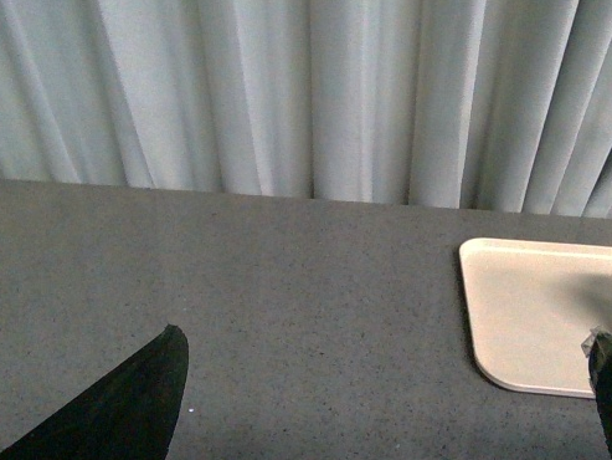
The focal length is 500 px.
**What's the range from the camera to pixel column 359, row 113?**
24.2 inches.

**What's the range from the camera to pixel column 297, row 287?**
20.5 inches.

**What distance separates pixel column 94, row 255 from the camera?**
23.0 inches.

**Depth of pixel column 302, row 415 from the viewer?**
14.7 inches.

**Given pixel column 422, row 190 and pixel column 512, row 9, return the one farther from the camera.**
Pixel column 422, row 190.

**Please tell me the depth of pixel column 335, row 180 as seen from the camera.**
26.7 inches.

